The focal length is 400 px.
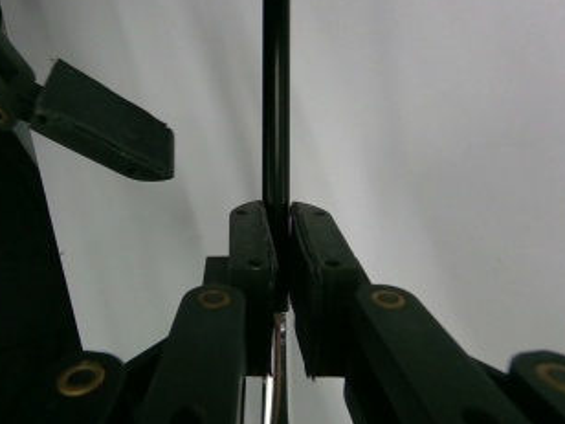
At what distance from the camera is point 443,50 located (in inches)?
7.51

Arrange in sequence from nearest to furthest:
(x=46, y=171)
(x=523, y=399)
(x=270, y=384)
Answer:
(x=523, y=399) → (x=270, y=384) → (x=46, y=171)

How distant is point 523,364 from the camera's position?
0.196 feet

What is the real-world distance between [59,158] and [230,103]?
0.095 metres

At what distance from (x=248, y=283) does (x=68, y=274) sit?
15.8 cm

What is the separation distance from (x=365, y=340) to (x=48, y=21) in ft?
0.777

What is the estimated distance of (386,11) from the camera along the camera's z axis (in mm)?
194

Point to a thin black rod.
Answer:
(274,101)

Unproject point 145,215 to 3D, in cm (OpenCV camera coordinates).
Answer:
(-6.8, 0.2, 19.3)

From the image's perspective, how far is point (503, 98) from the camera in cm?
18.7

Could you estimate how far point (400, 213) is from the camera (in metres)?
0.185

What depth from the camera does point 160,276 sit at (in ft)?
0.623

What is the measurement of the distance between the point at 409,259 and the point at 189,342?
143 millimetres

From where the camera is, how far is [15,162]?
0.215m

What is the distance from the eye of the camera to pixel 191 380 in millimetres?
51

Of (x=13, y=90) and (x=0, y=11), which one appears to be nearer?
(x=13, y=90)

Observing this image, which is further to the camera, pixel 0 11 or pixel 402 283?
pixel 0 11

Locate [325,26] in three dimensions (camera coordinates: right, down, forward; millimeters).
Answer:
(20, -90, 195)
